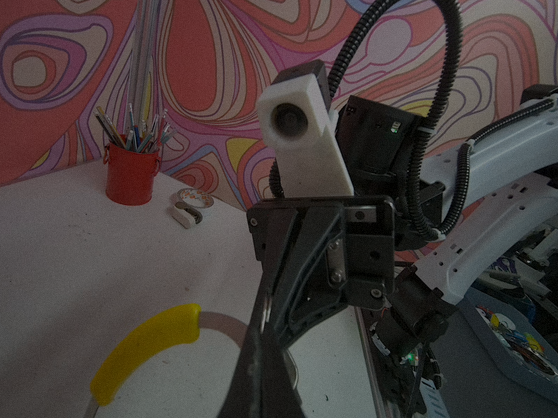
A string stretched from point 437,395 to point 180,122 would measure 81.2 cm.
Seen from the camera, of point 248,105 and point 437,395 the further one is point 248,105.
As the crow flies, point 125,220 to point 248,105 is 41.0 cm.
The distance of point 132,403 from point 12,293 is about 19.8 cm.
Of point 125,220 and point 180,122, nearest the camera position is point 125,220.
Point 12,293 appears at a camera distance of 26.1 cm.
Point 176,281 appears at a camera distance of 37.7 cm.
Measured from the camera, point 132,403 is 23.5 cm away.
